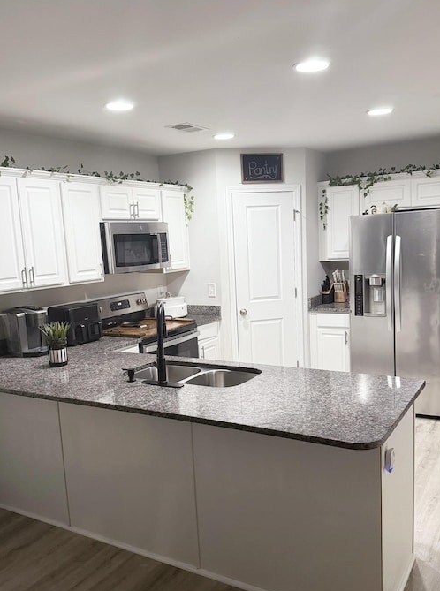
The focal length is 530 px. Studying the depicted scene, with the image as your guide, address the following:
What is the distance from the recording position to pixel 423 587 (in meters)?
2.35

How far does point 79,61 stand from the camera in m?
2.41

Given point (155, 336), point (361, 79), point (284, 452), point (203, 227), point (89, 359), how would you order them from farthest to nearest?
point (203, 227)
point (155, 336)
point (89, 359)
point (361, 79)
point (284, 452)

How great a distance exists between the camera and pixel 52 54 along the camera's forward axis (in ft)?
7.60

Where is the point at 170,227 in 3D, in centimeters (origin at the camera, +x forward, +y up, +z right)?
(478, 61, -44)

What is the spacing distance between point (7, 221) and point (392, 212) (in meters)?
3.15

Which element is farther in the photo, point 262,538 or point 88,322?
point 88,322

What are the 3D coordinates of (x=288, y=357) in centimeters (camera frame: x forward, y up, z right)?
(519, -61, 67)

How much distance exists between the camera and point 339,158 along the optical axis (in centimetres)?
548

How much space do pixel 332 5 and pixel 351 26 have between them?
0.69ft

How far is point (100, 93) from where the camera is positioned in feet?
9.52

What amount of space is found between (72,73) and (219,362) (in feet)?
5.60

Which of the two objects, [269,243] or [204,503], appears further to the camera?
[269,243]

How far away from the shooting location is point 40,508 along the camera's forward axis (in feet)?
10.1

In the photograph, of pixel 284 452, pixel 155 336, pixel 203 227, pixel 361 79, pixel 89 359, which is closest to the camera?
pixel 284 452

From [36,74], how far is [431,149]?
146 inches

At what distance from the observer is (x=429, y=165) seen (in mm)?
4962

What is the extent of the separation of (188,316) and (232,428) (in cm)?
305

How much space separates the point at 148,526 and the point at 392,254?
9.56 feet

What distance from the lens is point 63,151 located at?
4116 mm

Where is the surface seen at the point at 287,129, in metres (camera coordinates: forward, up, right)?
(4.15, 1.29, 0.52)

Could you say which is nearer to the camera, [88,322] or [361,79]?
[361,79]

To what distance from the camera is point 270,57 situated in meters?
2.47
